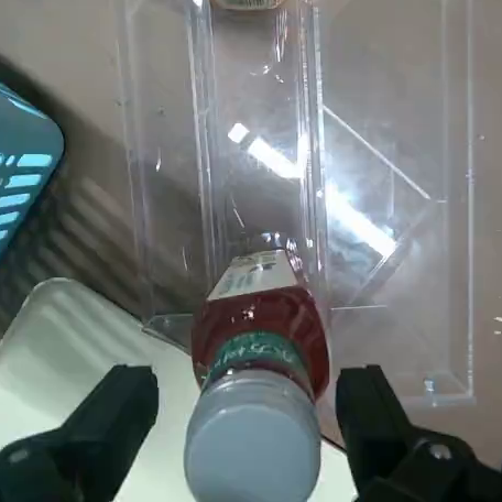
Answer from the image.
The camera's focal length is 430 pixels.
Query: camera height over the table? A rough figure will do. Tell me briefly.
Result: The camera is at 389 mm.
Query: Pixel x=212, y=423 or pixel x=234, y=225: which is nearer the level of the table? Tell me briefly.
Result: Pixel x=234, y=225 is lower.
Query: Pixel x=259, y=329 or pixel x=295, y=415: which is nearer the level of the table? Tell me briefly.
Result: It's pixel x=259, y=329.
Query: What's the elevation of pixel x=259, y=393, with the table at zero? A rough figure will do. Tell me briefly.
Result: It's 271 mm up.
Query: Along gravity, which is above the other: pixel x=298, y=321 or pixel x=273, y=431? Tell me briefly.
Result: Pixel x=273, y=431 is higher.
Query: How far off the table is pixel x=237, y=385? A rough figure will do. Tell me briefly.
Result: It's 266 mm up.
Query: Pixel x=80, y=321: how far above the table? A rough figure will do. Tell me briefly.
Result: Its height is 0 mm.
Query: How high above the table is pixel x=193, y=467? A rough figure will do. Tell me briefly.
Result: Its height is 278 mm.
